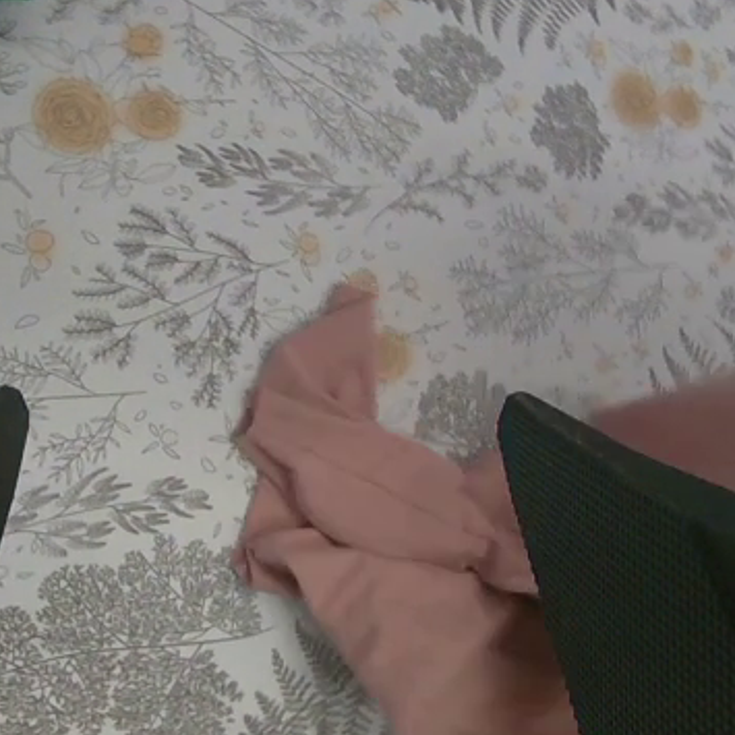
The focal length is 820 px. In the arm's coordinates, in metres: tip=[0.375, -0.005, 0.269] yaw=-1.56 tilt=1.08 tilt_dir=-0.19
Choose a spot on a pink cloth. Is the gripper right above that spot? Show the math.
Pink cloth: pixel (396, 543)
Spot straight below the gripper: (70, 425)
Error right in the image: about 0.150 m
Error up in the image: about -0.055 m
Image right, in the arm's axes = (cos(yaw), sin(yaw)) = (cos(-1.56), sin(-1.56)) = (0.011, -1.000)
Image up, in the arm's axes = (-sin(yaw), cos(yaw)) = (1.000, 0.011)
Move = error right * image right + error up * image up = 0.150 * (0.011, -1.000) + (-0.055) * (1.000, 0.011) = (-0.053, -0.151) m
Target = tip + move = (0.375, -0.005) + (-0.053, -0.151) = (0.322, -0.156) m
Length of the move = sqrt((-0.053)^2 + (-0.151)^2) = 0.160 m
Lined up (within 0.02 m)? 0.160 >= 0.02, so no
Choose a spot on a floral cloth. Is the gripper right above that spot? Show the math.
Floral cloth: pixel (591, 102)
Spot straight below the gripper: (70, 425)
Error right in the image: about 0.310 m
Error up in the image: about 0.206 m
Image right, in the arm's axes = (cos(yaw), sin(yaw)) = (cos(-1.56), sin(-1.56)) = (0.011, -1.000)
Image up, in the arm's axes = (-sin(yaw), cos(yaw)) = (1.000, 0.011)
Move = error right * image right + error up * image up = 0.310 * (0.011, -1.000) + 0.206 * (1.000, 0.011) = (0.209, -0.308) m
Target = tip + move = (0.375, -0.005) + (0.209, -0.308) = (0.584, -0.313) m
Length of the move = sqrt(0.209^2 + (-0.308)^2) = 0.372 m
Lined up (within 0.02 m)? 0.372 >= 0.02, so no
